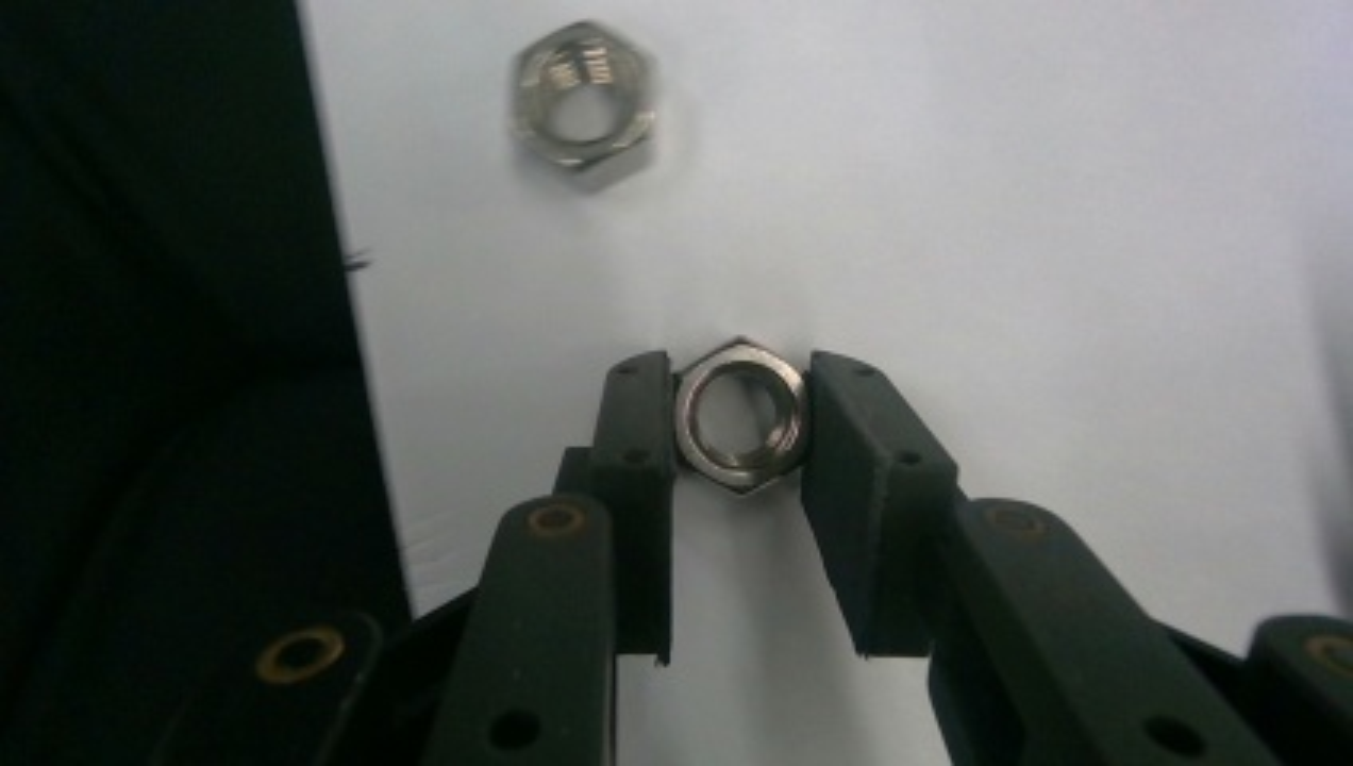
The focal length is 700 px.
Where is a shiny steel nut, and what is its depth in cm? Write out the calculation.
Location: (745, 470)
Opposite edges: (703, 358), (781, 474)
Apparent size = sqrt((781 - 703)**2 + (474 - 358)**2) = 140 px
Physical size ~ 1.8 cm
Distance = focal length * physical size / apparent size = 700 * 1.8 / 140 = 9.0 cm
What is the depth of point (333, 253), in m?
0.226
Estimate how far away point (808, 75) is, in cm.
11.3
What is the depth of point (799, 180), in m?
0.113
